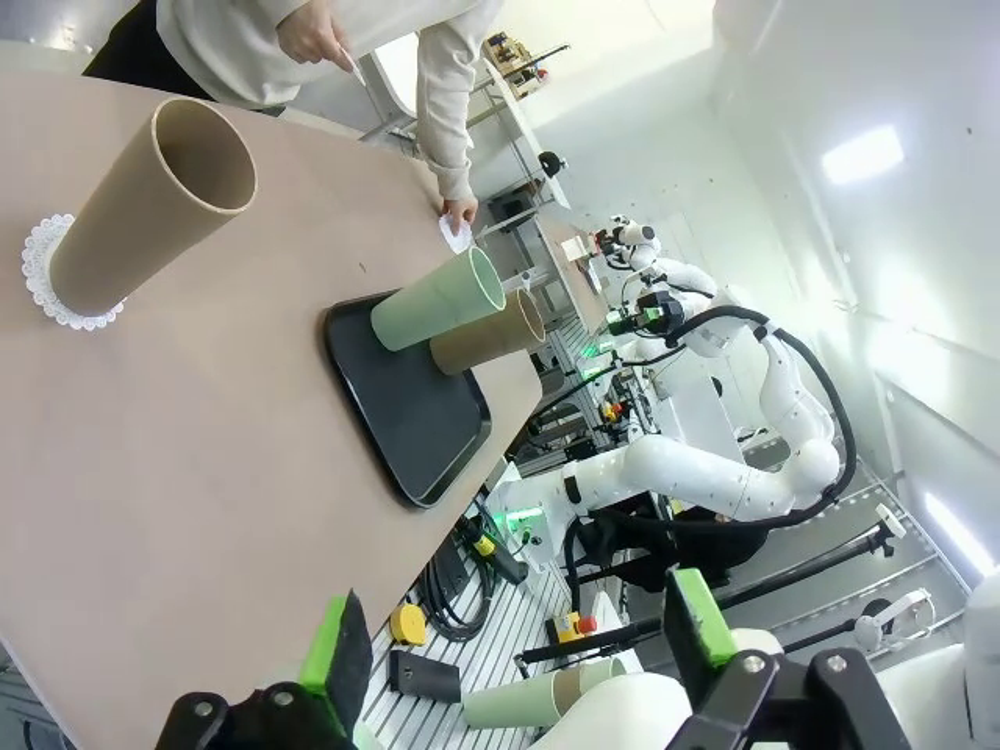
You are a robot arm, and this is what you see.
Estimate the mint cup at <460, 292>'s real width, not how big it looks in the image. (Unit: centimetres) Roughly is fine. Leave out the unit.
7
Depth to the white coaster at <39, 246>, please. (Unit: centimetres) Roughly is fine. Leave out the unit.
30
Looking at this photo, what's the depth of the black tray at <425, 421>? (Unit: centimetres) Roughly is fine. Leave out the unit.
74
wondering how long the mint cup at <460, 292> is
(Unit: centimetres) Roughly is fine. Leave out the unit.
17
